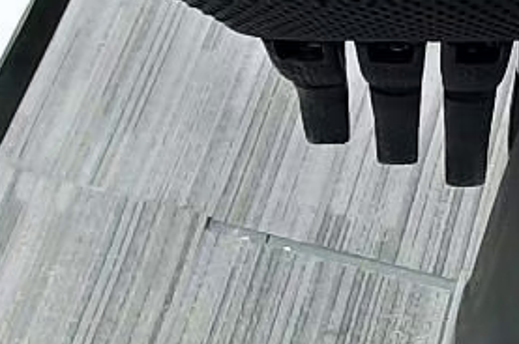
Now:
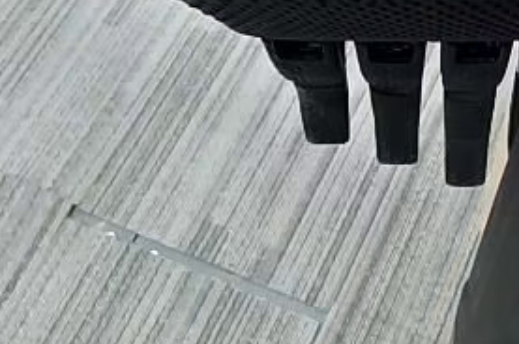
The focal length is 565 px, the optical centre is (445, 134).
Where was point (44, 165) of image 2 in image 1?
[176, 186]
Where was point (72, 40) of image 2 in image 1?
[177, 70]
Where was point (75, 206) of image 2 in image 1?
[210, 218]
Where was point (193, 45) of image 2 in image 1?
hidden
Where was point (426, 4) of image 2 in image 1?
on the gripper
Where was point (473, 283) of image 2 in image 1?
on the gripper
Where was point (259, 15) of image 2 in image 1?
on the gripper
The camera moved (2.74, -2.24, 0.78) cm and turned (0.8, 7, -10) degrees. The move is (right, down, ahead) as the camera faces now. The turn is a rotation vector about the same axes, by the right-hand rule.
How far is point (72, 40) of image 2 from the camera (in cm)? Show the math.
Same point in image 1: (177, 70)
Lens distortion: small
Without the rotation = (177, 70) rotated by (-0.8, -7, 10) degrees = (104, 19)
Parallax in x = 104 - 72 = 32 px
Pixels from centre = 104 - 445 = -341 px
Depth = (focal length * move right - pixels from centre * move ahead) / parallax = (565 * 2.74 - (-341) * 0.78) / 32 = (1548.1 - (-265.98)) / 32 = 1814.08 / 32 = 56.7 cm
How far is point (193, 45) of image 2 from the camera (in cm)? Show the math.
Same point in image 1: hidden, so can't triangulate
Depth ~ 58.1 cm
